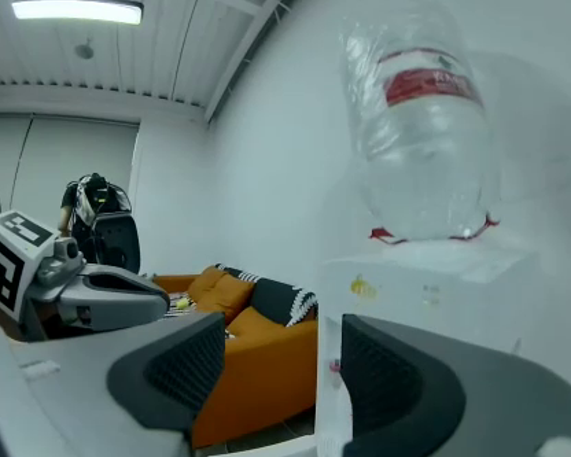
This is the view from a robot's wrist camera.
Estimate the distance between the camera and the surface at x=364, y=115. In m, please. approximately 0.31 m
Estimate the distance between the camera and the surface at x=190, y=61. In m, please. approximately 1.82 m
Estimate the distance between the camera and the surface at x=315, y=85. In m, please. approximately 0.96 m
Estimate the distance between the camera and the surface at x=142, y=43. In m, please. approximately 1.41 m
